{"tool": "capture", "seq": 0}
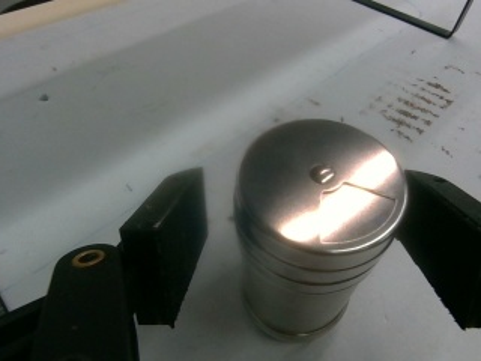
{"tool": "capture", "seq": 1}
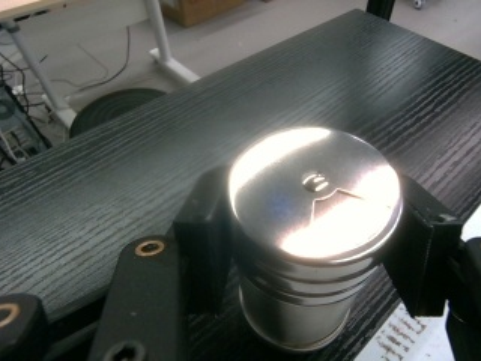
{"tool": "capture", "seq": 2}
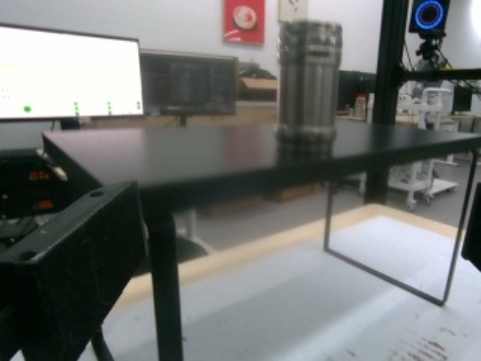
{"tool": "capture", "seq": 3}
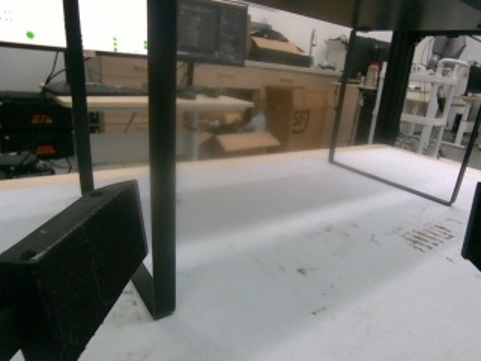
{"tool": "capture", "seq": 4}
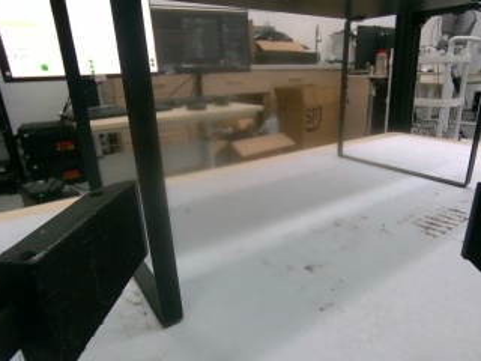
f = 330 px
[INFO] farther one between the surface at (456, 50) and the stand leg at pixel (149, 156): The surface at (456, 50)
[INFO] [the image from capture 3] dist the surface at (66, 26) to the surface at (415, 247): 35.5 centimetres
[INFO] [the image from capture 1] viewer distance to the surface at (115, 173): 19.5 centimetres
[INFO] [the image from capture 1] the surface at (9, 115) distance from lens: 128.5 centimetres
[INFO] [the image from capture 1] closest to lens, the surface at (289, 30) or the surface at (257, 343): The surface at (257, 343)
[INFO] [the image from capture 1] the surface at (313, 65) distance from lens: 25.9 centimetres
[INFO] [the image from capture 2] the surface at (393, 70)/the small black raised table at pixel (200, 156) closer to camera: The small black raised table at pixel (200, 156)
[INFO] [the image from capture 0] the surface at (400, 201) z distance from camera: 7.1 centimetres
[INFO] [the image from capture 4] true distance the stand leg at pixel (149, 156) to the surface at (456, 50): 294.8 centimetres
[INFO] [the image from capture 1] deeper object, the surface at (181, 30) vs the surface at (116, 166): The surface at (181, 30)
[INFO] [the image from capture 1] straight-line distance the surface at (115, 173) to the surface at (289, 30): 220.9 centimetres
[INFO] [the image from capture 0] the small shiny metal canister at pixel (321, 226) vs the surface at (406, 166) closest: The small shiny metal canister at pixel (321, 226)
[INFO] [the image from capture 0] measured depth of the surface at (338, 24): 28.3 centimetres
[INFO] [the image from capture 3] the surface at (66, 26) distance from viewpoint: 28.8 centimetres
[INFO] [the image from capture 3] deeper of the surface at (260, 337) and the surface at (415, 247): The surface at (415, 247)
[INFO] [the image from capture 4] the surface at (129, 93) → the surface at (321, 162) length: 38.2 centimetres
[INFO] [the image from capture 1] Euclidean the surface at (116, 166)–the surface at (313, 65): 16.8 centimetres
